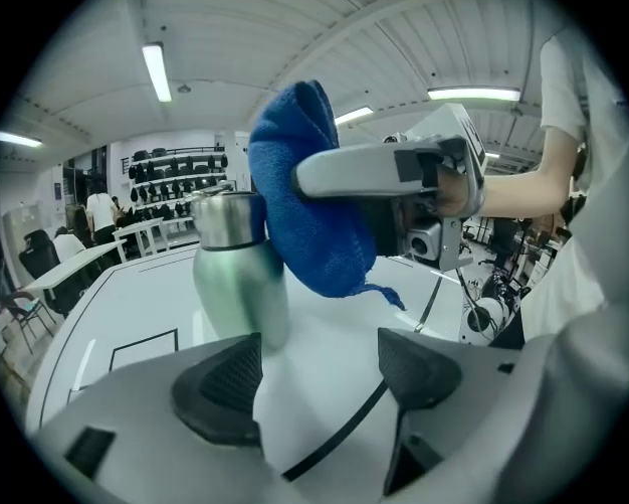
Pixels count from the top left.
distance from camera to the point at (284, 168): 10.4 cm
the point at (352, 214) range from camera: 11.1 cm
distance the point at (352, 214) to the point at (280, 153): 7.2 cm
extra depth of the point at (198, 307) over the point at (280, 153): 7.1 cm
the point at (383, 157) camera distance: 9.3 cm
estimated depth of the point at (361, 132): 330.7 cm
